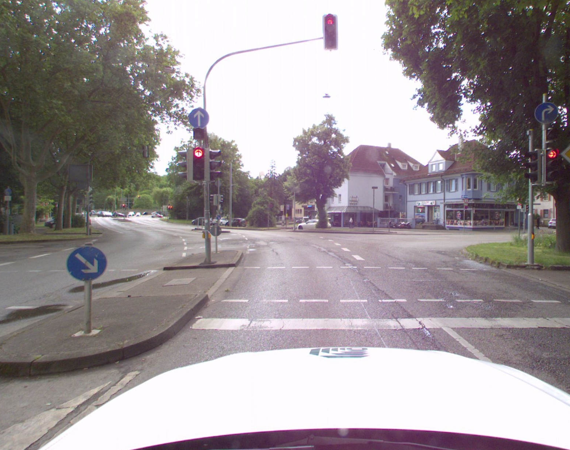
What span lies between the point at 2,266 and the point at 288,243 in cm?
1128

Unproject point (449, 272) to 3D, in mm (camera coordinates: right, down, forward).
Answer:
(4424, 1249, 9073)

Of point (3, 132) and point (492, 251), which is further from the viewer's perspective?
point (3, 132)

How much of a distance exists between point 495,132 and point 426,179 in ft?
114

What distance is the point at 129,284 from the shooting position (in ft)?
28.9

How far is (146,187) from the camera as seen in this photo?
56272 mm

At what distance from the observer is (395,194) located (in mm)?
58501

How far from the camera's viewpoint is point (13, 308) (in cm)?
678

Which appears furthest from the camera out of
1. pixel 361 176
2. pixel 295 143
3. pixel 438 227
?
pixel 361 176

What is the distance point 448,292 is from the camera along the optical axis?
6653 millimetres

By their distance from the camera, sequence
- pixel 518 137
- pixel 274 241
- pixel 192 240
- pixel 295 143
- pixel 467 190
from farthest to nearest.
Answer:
pixel 467 190, pixel 295 143, pixel 192 240, pixel 274 241, pixel 518 137

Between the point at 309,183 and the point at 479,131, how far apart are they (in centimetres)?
2308

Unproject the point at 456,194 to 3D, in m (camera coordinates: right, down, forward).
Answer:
(21.96, -3.89, 42.79)

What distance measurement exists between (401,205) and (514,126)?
47235mm

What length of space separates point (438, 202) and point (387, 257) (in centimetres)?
3781

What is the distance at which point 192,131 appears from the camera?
10065 millimetres

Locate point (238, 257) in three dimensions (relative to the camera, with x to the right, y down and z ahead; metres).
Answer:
(-1.45, 1.04, 12.11)

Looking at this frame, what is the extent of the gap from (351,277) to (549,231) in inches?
606

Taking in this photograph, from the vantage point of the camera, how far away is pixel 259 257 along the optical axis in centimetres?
1331

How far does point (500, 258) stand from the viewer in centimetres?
1058

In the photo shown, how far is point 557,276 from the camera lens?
8.20 metres

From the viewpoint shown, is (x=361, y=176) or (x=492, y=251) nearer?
(x=492, y=251)

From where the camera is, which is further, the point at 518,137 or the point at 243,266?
the point at 518,137
